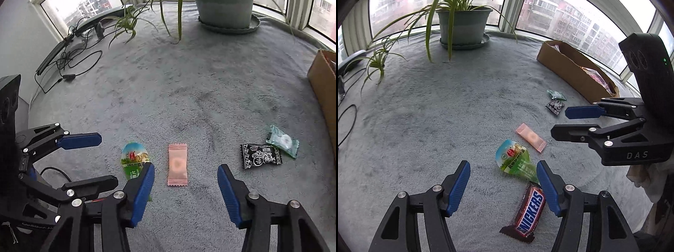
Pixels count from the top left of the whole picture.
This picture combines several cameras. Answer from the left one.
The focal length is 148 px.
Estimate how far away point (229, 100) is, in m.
0.188
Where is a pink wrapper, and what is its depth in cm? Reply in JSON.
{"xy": [178, 165], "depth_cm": 16.0}
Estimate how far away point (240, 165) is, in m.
0.151
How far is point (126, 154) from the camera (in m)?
0.159
